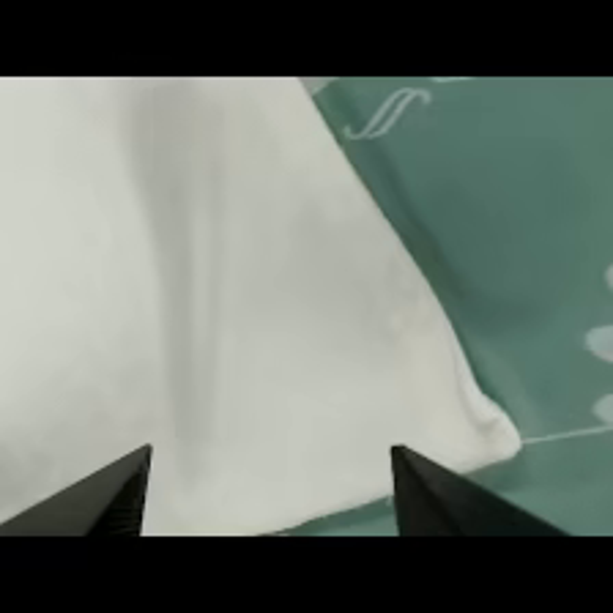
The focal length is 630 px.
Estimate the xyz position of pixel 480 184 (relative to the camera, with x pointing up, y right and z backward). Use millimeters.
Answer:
(49, 67, -198)

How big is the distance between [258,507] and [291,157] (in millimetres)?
172

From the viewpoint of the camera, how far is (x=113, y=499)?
0.157 metres

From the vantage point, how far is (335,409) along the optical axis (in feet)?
0.861

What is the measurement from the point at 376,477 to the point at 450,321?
7.8 centimetres

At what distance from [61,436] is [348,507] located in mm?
177

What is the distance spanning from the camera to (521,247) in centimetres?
19.6

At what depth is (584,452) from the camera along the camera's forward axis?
0.672 ft

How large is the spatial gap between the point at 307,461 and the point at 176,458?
0.090m

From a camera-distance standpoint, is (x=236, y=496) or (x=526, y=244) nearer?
(x=526, y=244)

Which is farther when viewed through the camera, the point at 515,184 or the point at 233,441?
the point at 233,441

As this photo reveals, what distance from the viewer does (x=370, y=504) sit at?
0.267m

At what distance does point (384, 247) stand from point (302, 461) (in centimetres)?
10.9

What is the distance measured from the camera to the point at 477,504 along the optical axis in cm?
14.8

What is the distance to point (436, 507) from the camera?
15.9 cm

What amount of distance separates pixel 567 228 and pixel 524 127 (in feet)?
0.107

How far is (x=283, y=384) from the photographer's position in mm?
276

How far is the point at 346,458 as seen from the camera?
0.877 feet

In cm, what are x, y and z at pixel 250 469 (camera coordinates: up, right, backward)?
(-6.3, -0.8, -30.8)

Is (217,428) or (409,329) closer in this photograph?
(409,329)

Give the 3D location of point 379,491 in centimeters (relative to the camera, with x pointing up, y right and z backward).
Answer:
(-6.3, 4.7, -26.2)
